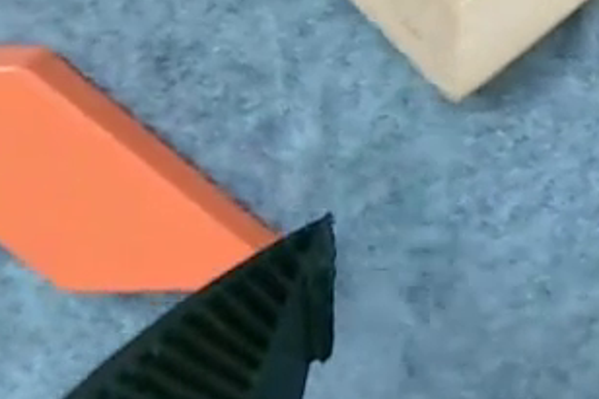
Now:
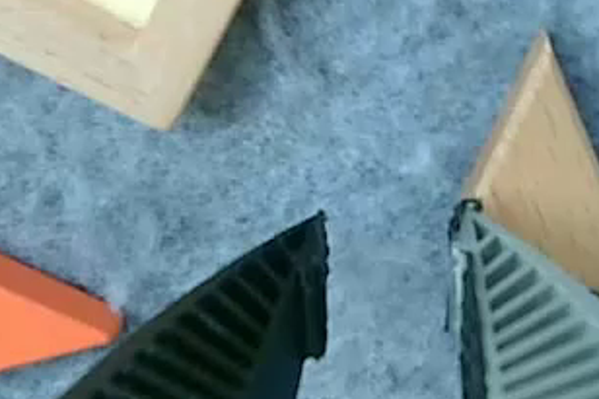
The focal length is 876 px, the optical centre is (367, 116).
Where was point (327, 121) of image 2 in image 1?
[595, 138]
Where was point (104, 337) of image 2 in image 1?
hidden
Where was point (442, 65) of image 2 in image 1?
out of view
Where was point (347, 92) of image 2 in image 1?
out of view
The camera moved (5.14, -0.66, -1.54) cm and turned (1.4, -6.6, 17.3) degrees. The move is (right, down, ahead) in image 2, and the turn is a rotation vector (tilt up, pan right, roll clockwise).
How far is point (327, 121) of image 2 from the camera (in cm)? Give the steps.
Match in image 1: (595, 138)
Lens distortion: small
Corrected for the turn = (595, 138) rotated by (-1.4, 6.6, -17.3) degrees = (704, 73)
Shift in x = 704 − 327 = 377 px
Pixels from centre = 704 − 367 = 337 px
Depth = (focal length × move right − pixels from centre × move ahead) ÷ shift = (876 × 5.14 − 337 × (-1.54)) ÷ 377 = (4502.64 − (-518.98)) ÷ 377 = 5021.62 ÷ 377 = 13.3 cm
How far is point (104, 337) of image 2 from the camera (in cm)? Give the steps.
Match in image 1: hidden, so can't triangulate
Estimated depth ≈ 14.0 cm
